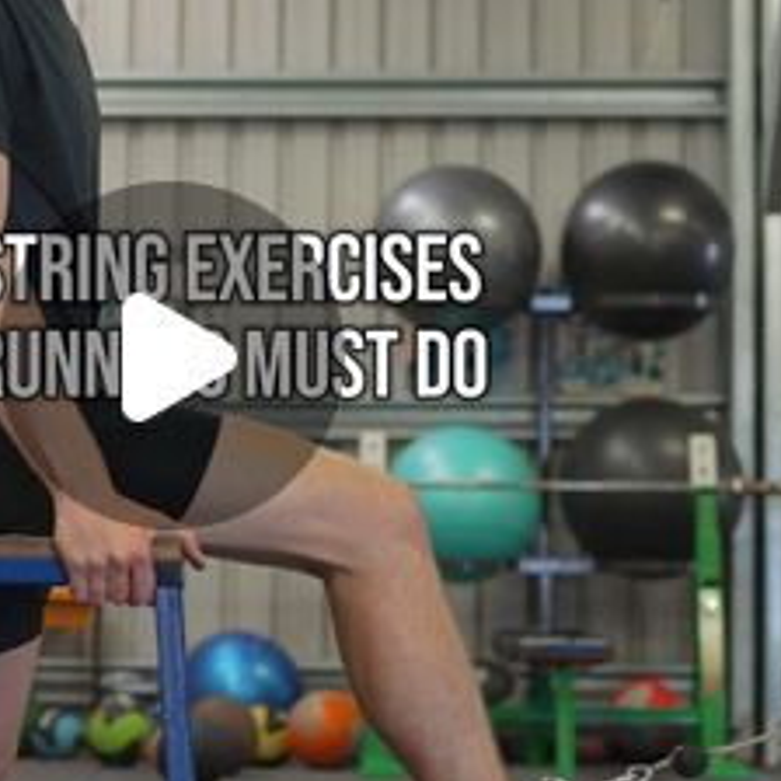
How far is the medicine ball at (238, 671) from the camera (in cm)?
835.2
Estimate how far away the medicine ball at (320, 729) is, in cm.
812.5
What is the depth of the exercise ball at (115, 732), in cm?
814.8
